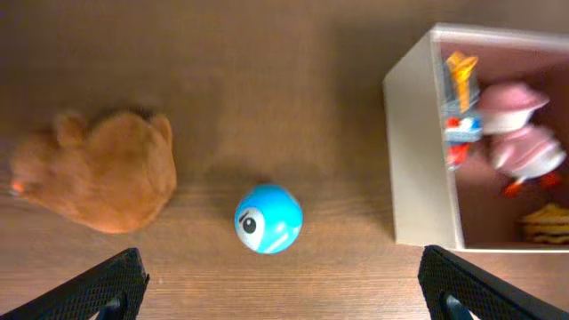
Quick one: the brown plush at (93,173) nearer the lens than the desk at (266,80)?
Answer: Yes
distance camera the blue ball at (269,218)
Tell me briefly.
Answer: Looks like 22.8 centimetres.
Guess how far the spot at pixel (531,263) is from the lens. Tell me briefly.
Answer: 31.6 centimetres, roughly.
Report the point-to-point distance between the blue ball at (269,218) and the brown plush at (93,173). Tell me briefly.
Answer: 12.9 centimetres
